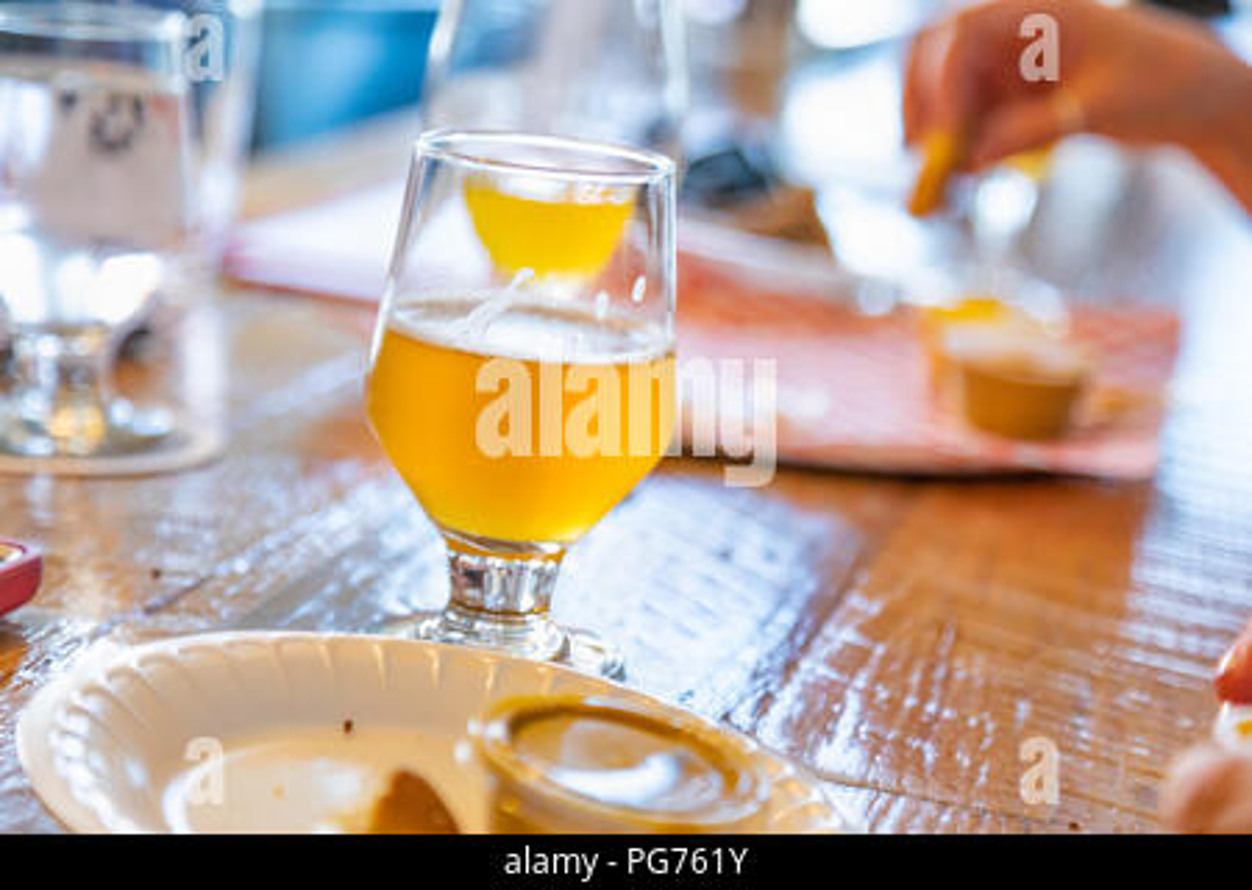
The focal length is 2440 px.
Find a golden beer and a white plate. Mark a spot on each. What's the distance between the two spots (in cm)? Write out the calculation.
Golden beer: pixel (521, 413), depth ≈ 57.2 cm
White plate: pixel (285, 732), depth ≈ 51.3 cm
Offset across the image ≈ 8.3 cm
Depth offset = 57.2 − 51.3 = 5.9 cm
Total distance = √(offset across the image² + depth offset²) = √(8.3² + 5.9²) = 10.2 cm
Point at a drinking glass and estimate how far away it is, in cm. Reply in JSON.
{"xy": [524, 365], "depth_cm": 57.2}
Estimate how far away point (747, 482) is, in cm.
79.7
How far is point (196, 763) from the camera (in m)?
0.500
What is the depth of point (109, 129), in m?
0.710
